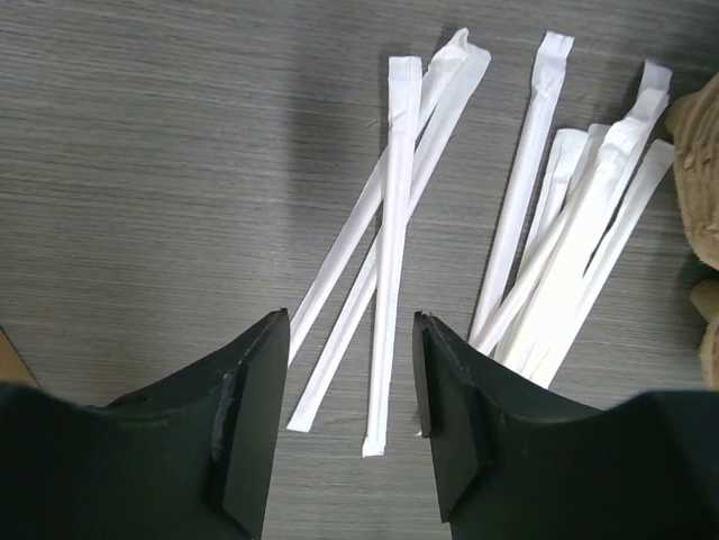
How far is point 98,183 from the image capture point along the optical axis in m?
0.217

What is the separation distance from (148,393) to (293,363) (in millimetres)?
190

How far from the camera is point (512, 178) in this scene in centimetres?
22.5

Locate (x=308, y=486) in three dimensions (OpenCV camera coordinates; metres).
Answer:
(-0.037, 0.151, 0.306)

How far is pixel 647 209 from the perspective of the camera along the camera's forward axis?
23.8 centimetres

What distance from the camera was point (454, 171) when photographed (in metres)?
0.224

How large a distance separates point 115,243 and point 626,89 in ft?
0.885

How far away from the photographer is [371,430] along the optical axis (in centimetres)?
28.5

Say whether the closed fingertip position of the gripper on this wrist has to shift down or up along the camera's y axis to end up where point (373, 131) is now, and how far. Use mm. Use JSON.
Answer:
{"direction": "up", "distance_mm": 85}

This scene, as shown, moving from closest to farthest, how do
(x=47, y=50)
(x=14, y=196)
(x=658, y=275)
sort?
(x=47, y=50)
(x=14, y=196)
(x=658, y=275)

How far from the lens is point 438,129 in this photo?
212 mm

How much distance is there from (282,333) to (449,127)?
0.137 metres

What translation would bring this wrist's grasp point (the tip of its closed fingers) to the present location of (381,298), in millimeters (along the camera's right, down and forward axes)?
(14, -2, 96)

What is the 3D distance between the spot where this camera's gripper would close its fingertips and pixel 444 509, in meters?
0.065

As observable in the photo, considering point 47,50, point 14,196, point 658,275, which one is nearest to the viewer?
point 47,50

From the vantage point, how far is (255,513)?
0.101 metres

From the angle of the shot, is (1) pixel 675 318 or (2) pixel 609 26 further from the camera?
(1) pixel 675 318

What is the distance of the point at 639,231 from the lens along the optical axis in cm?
24.3

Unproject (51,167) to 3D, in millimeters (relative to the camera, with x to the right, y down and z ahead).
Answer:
(-152, -50, 213)

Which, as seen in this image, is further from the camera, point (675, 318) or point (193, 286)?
point (675, 318)

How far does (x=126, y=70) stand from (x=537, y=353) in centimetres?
26.2

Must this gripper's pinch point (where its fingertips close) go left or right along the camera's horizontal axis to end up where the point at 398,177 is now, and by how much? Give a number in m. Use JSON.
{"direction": "right", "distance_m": 0.021}

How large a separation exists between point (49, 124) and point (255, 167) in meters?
0.097

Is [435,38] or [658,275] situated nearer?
[435,38]

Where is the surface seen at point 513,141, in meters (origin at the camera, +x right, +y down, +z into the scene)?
(0.076, -0.064, 0.220)

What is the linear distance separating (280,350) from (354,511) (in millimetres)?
245

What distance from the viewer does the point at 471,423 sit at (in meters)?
0.076
